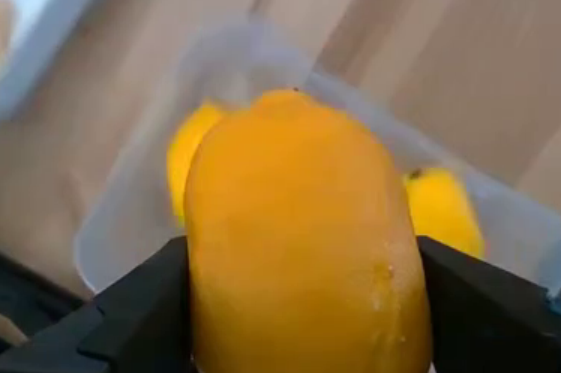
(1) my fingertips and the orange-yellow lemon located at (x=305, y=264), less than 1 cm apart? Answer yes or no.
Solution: No.
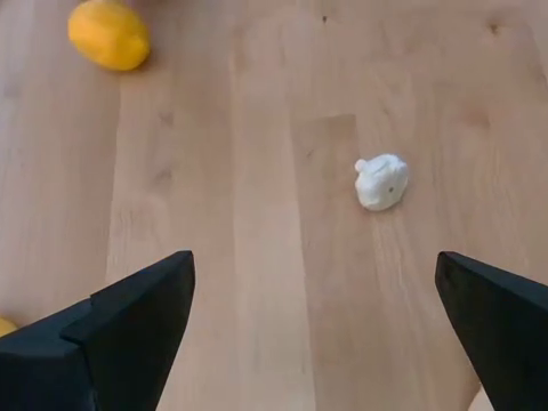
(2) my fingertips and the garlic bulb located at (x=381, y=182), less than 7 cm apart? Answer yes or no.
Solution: No.
